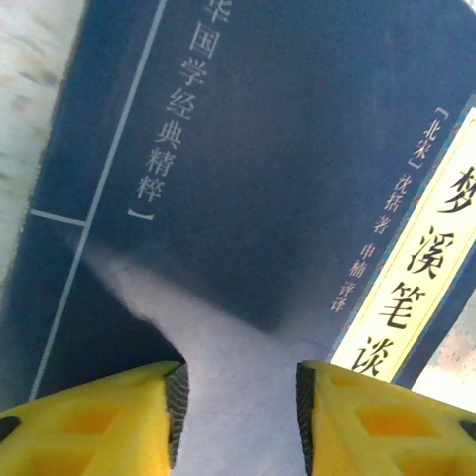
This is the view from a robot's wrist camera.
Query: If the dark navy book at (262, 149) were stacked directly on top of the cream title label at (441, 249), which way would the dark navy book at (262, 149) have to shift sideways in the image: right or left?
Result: Right.
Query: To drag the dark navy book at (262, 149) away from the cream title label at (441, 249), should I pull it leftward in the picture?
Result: Yes.
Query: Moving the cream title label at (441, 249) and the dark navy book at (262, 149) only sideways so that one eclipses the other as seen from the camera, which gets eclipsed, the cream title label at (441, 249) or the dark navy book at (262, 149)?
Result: The cream title label.
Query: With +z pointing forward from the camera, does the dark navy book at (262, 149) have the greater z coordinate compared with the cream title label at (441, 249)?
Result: No.
